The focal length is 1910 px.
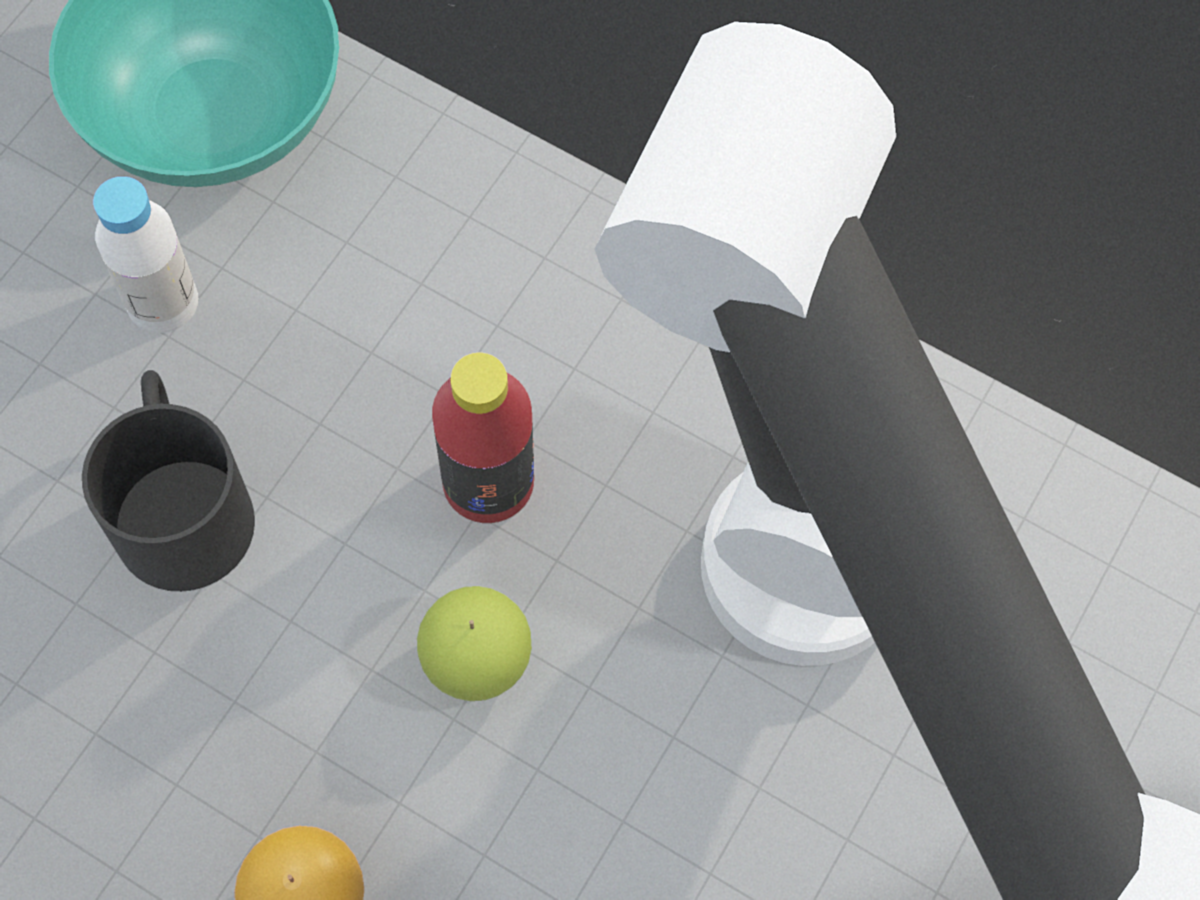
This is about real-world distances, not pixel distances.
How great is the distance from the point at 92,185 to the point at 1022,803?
2.457 feet

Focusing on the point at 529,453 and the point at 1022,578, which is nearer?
the point at 1022,578

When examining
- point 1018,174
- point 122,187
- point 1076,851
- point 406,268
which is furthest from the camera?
point 1018,174

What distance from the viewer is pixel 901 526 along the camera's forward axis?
0.759 metres

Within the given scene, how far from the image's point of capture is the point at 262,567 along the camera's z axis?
1.132 m

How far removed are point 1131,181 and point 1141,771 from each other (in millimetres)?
1244

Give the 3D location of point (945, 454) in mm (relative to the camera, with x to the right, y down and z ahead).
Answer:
(138, 2, 764)

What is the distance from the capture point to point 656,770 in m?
1.089

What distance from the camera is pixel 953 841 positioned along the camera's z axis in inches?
42.38

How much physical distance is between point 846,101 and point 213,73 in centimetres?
61.6

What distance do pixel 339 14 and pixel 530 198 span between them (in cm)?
112.3

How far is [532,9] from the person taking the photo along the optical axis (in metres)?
2.273

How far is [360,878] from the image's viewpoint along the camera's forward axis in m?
1.024

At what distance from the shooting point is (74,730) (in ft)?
3.581

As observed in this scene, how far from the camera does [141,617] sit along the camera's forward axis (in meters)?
1.118

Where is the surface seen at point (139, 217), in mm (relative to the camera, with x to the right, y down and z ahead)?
(-260, -131, 1083)

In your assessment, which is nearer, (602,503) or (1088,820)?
(1088,820)
